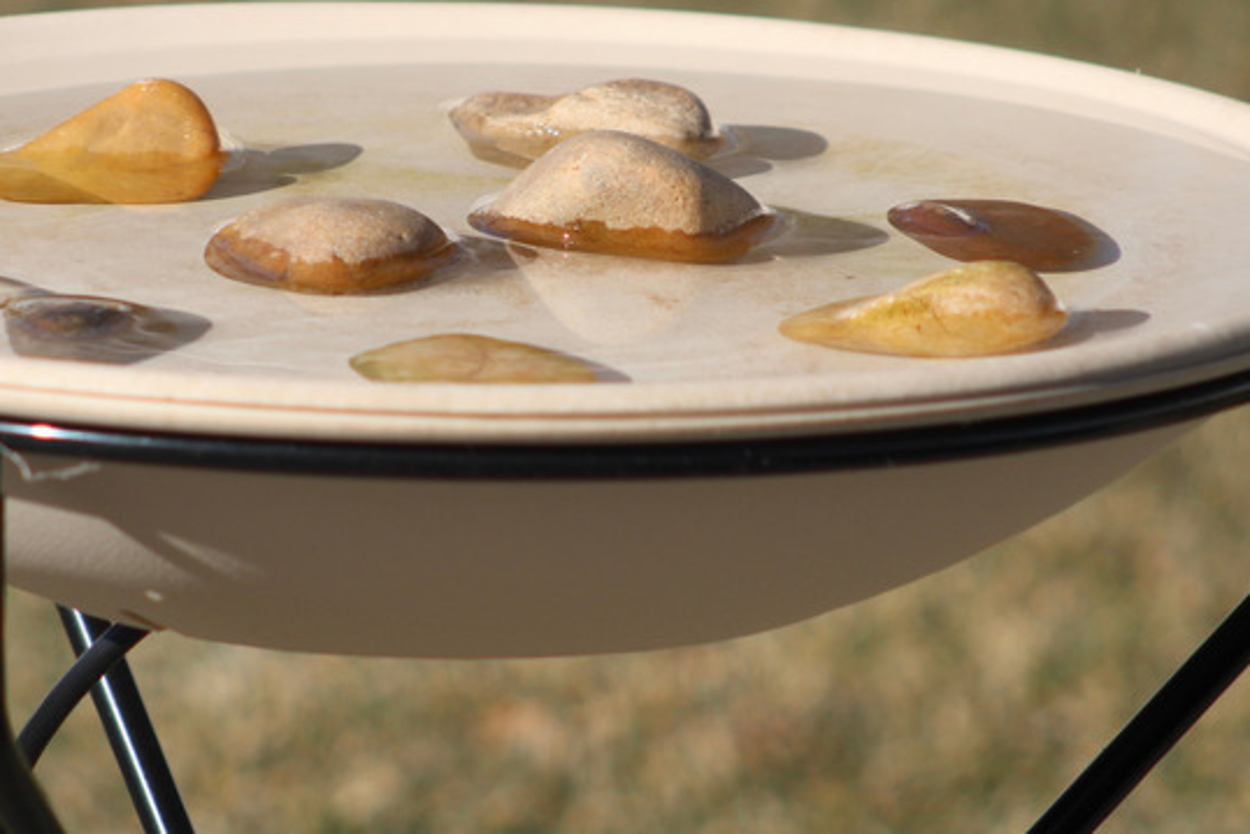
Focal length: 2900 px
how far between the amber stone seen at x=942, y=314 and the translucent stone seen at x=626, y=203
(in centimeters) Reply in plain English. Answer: Straight-line distance, the amber stone seen at x=942, y=314 to the translucent stone seen at x=626, y=203: 11.5 centimeters.
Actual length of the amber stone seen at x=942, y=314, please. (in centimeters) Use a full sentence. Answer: End to end, the amber stone seen at x=942, y=314 spans about 6.8 centimeters.
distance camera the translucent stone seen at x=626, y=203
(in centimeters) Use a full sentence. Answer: From where the picture was taken, the translucent stone seen at x=626, y=203 is about 79.4 centimeters away.
